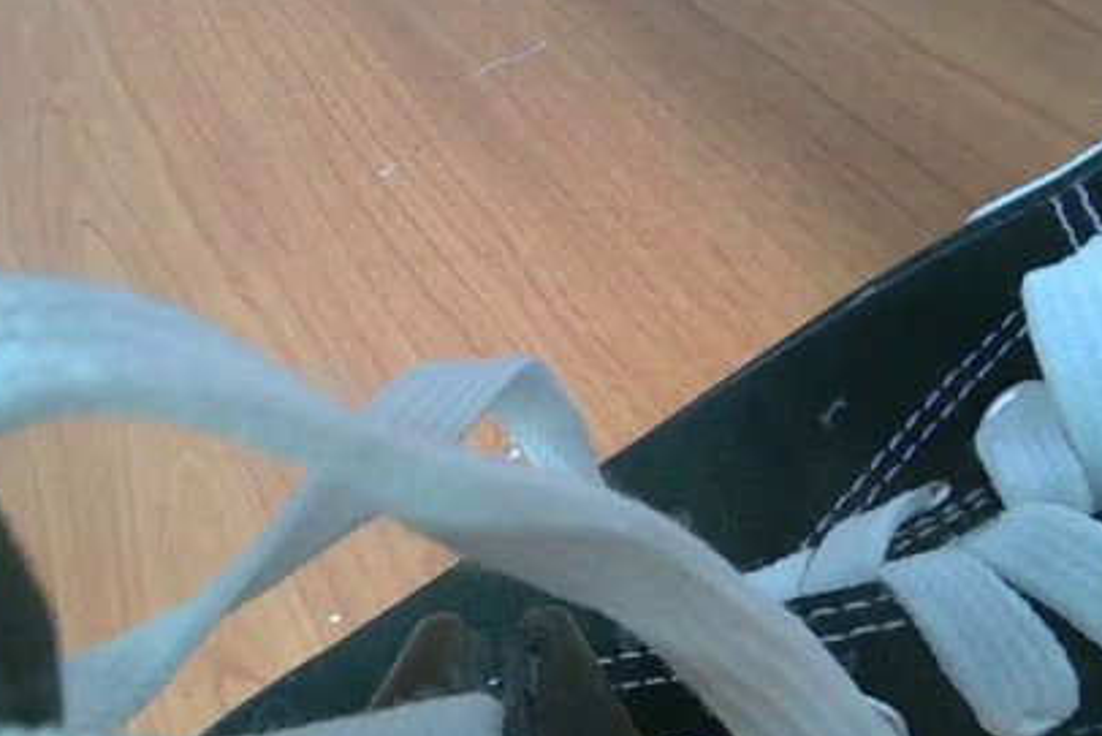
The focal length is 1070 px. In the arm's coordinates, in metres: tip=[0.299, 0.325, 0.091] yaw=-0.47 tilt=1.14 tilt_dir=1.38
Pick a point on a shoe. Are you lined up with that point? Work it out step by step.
Shoe: pixel (983, 658)
Going straight down, the gripper lands at: (493, 668)
Offset right in the image ≈ 0.038 m
Offset up in the image ≈ 0.001 m
Image right, in the arm's axes = (cos(yaw), sin(yaw)) = (cos(-0.47), sin(-0.47)) = (0.892, -0.453)
Image up, in the arm's axes = (-sin(yaw), cos(yaw)) = (0.453, 0.892)
Move = offset right · image right + offset up · image up = 0.038 · (0.892, -0.453) + 0.001 · (0.453, 0.892) = (0.034, -0.016) m
Goal = tip + move = (0.299, 0.325) + (0.034, -0.016) = (0.333, 0.309) m
Length of the move = √(0.034² + (-0.016)²) = 0.038 m
Lined up (within 0.02 m)? 0.038 ≥ 0.02, so no
